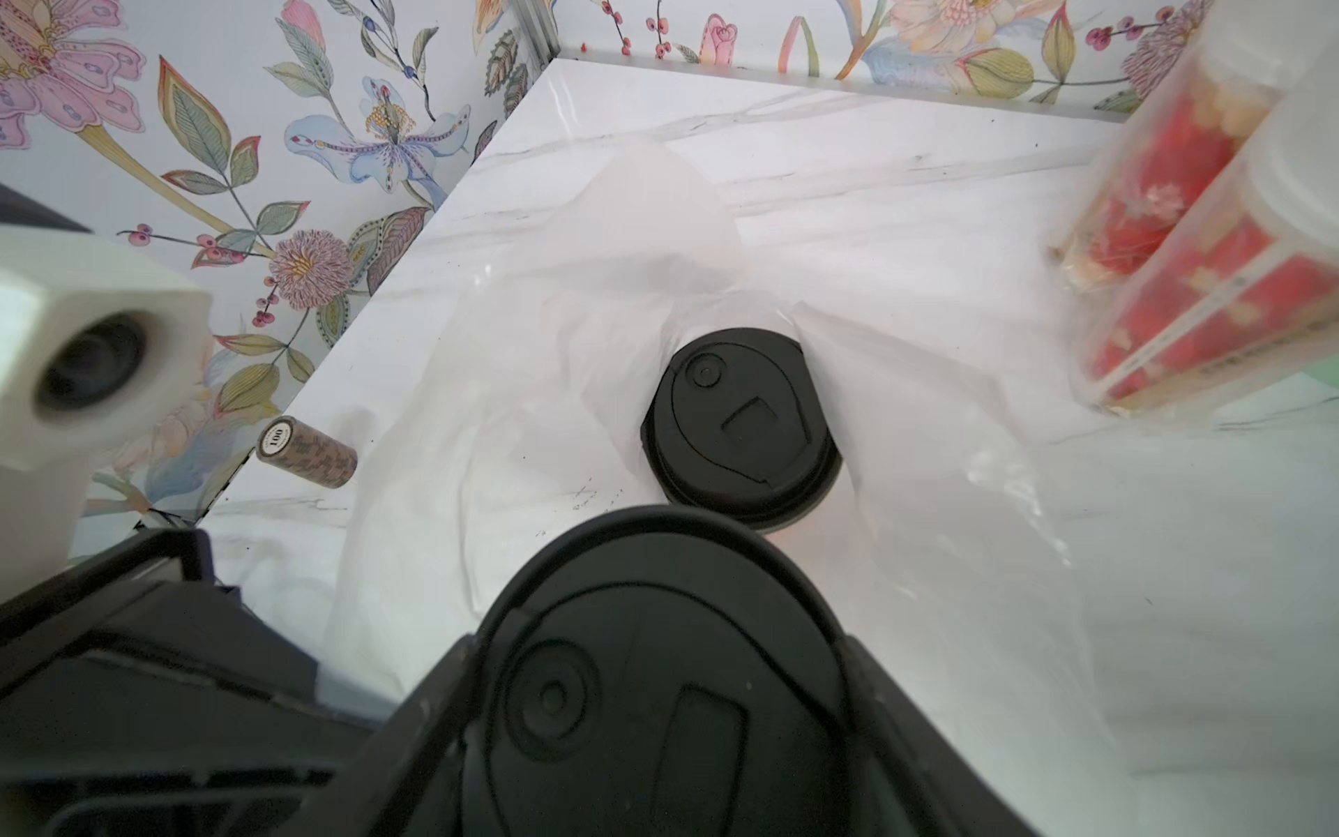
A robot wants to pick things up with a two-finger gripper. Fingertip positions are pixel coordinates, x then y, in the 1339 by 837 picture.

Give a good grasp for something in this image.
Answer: [[287, 484], [326, 420]]

